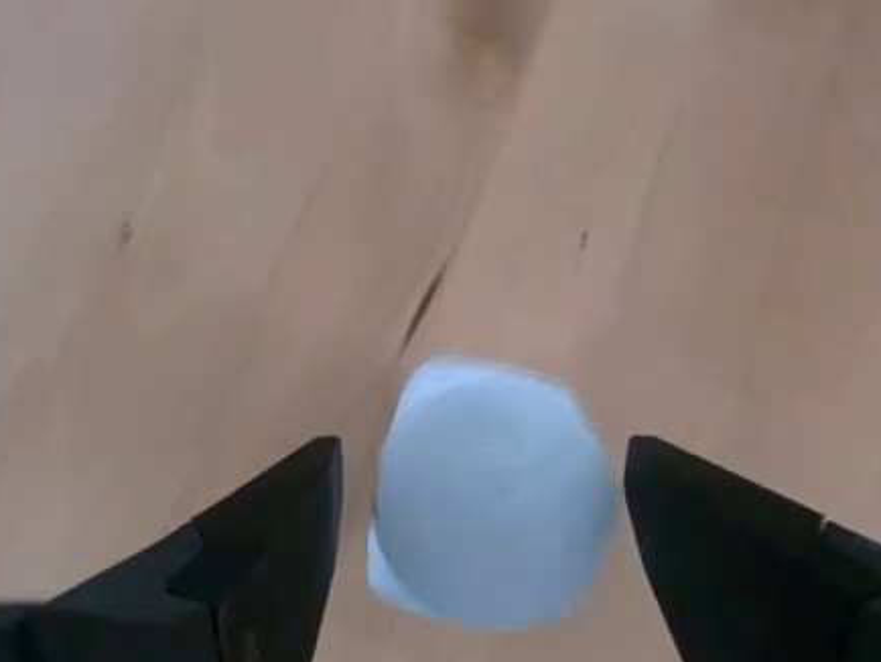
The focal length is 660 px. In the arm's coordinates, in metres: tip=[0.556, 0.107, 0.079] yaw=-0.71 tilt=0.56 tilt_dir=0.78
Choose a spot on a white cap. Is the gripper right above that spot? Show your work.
White cap: pixel (490, 488)
Going straight down, the gripper lands at: (494, 477)
Error right in the picture ≈ 0.000 m
Error up in the picture ≈ -0.001 m
Picture right, in the arm's axes = (cos(yaw), sin(yaw)) = (cos(-0.71), sin(-0.71)) = (0.758, -0.652)
Picture up, in the arm's axes = (-sin(yaw), cos(yaw)) = (0.652, 0.758)
Move = error right · picture right + error up · picture up = 0.000 · (0.758, -0.652) + (-0.001) · (0.652, 0.758) = (-0.001, -0.001) m
Target = tip + move = (0.556, 0.107) + (-0.001, -0.001) = (0.555, 0.106) m
Distance to move = √((-0.001)² + (-0.001)²) = 0.001 m
Lined up (within 0.02 m)? 0.001 < 0.02, so yes
